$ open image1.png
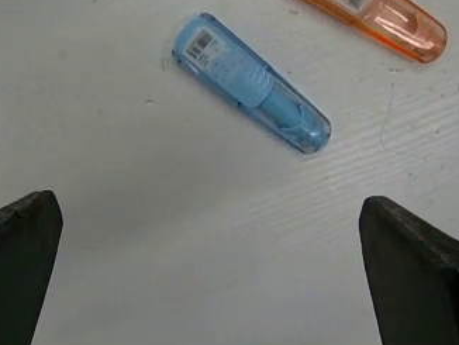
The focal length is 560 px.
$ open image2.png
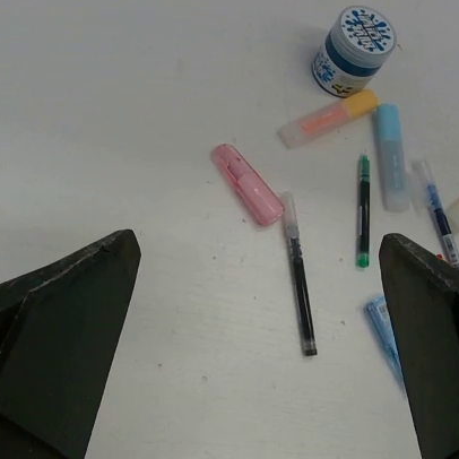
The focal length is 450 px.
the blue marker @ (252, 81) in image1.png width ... 1 inch
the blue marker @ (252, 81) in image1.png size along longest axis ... 3 inches
